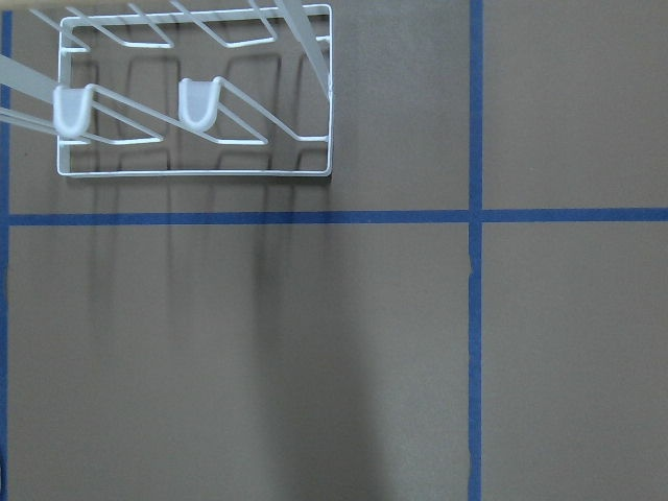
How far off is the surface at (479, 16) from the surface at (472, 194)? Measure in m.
0.138 m
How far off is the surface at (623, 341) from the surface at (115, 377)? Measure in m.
0.405 m
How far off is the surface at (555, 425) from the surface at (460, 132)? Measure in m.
0.235 m
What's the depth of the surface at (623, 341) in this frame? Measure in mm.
359 mm
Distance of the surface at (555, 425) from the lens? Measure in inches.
14.4 in
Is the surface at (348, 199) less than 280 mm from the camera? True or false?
false
